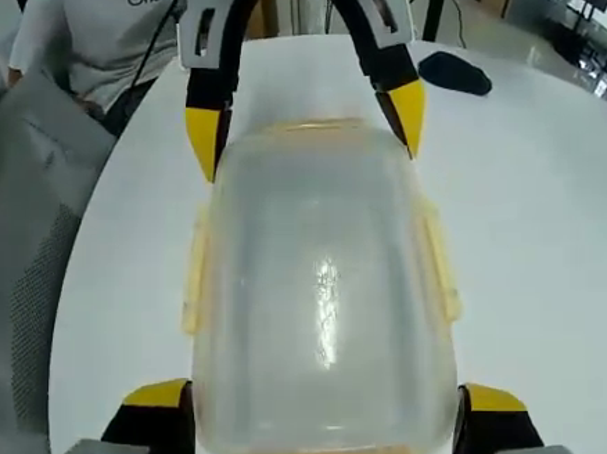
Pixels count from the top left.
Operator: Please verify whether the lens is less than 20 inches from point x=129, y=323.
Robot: Yes.
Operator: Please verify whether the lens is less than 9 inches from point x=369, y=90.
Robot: No.
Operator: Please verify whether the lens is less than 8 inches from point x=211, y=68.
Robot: Yes.
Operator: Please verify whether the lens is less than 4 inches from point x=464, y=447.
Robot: Yes.
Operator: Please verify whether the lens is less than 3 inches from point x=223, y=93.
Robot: No.
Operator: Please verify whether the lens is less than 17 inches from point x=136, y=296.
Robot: Yes.
